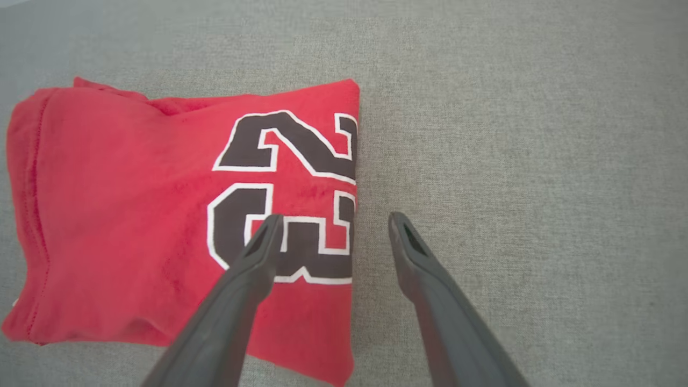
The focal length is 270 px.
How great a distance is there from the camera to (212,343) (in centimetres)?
6.0

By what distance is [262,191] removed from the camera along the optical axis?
126 millimetres

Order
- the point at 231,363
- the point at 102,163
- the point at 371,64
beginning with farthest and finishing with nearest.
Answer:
1. the point at 371,64
2. the point at 102,163
3. the point at 231,363

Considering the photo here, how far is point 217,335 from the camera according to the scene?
6.2cm

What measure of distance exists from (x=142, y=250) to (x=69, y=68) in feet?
0.79

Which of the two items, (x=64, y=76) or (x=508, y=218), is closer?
(x=508, y=218)

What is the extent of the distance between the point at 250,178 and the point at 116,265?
8.6 cm

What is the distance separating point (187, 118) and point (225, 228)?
0.287 ft

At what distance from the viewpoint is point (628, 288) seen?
0.14m

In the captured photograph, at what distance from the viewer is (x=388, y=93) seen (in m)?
0.18

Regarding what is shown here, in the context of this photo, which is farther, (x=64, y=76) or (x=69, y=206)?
(x=64, y=76)

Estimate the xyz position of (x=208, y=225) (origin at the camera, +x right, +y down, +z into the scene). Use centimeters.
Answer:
(-6.5, 0.6, 12.6)

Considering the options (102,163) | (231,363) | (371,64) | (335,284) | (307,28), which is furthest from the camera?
(307,28)

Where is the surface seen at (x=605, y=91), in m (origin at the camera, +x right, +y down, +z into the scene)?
(0.178, -0.083, 0.171)

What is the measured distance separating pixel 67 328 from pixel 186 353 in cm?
15.4

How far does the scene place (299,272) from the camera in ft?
0.39

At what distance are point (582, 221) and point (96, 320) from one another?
27.7 centimetres

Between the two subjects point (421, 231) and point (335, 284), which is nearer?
point (335, 284)

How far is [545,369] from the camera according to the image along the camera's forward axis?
0.434 ft

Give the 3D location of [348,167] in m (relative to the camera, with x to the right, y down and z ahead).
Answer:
(0.002, -0.023, 0.136)

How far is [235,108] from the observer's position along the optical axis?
0.518 ft

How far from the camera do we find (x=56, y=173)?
0.15 m

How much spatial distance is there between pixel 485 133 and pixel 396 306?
121 millimetres
